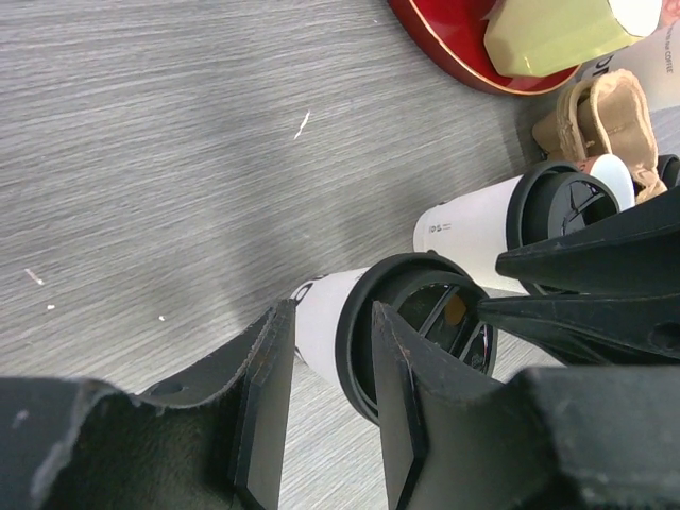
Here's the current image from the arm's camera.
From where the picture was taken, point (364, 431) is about 31.4 centimeters away.
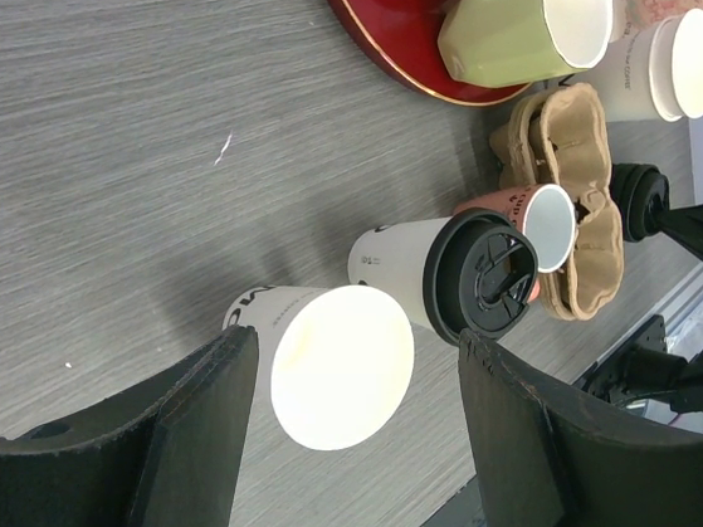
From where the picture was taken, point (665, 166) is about 66.2 centimeters away.
